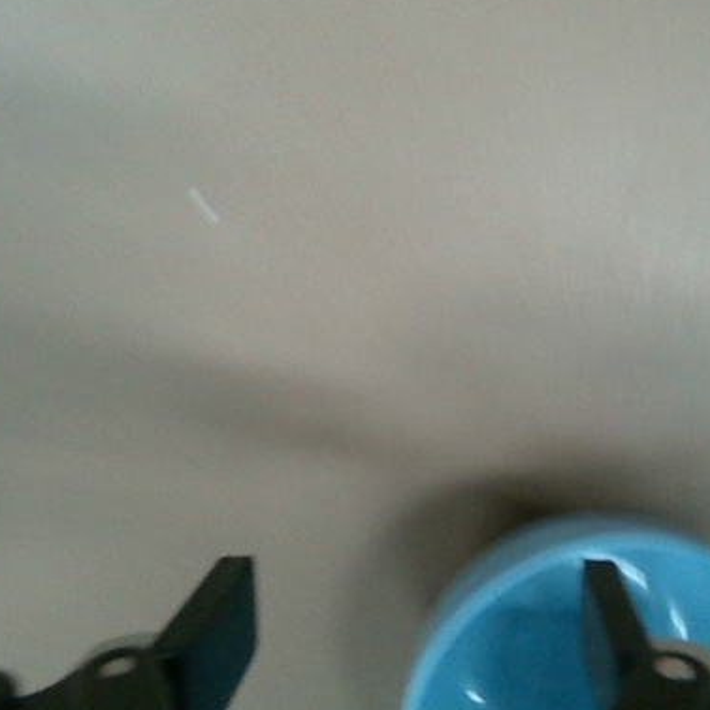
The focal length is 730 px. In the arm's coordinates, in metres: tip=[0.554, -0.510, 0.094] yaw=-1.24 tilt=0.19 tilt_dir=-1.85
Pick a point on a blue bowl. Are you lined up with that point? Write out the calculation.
Blue bowl: at (515, 673)
Where the gripper would land: (390, 467)
Gap right in the picture: about 0.042 m
Gap up in the picture: about -0.078 m
Picture right, in the arm's axes = (cos(yaw), sin(yaw)) = (cos(-1.24), sin(-1.24)) = (0.325, -0.946)
Picture up, in the arm's axes = (-sin(yaw), cos(yaw)) = (0.946, 0.325)
Move = gap right * picture right + gap up * picture up = 0.042 * (0.325, -0.946) + (-0.078) * (0.946, 0.325) = (-0.060, -0.065) m
New position = tip + move = (0.554, -0.510) + (-0.060, -0.065) = (0.494, -0.575) m
Length of the move = sqrt((-0.060)^2 + (-0.065)^2) = 0.088 m
Lined up (within 0.02 m)? 0.088 >= 0.02, so no
